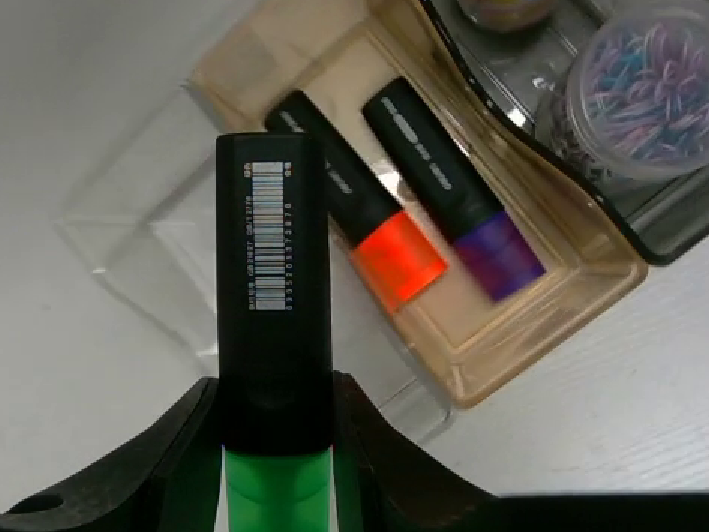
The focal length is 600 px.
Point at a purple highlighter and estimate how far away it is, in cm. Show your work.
Position in the image: (454, 195)
Opposite edges: (381, 91), (520, 290)
Size in the image = sqrt((520 - 381)^2 + (290 - 91)^2) = 243 px
Physical size ≈ 10.4 cm
Depth = focal length * physical size / size in the image = 600 * 10.4 / 243 = 25.7 cm
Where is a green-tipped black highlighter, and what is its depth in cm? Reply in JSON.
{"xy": [273, 324], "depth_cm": 13.2}
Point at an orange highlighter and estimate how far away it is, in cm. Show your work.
Position in the image: (357, 218)
Opposite edges: (281, 102), (419, 292)
Size in the image = sqrt((419 - 281)^2 + (292 - 102)^2) = 235 px
Physical size ≈ 10.4 cm
Depth = focal length * physical size / size in the image = 600 * 10.4 / 235 = 26.6 cm
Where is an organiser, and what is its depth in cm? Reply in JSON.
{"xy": [335, 56], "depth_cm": 27.1}
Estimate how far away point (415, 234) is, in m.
0.258
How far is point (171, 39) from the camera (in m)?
0.286
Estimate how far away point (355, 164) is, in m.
0.260
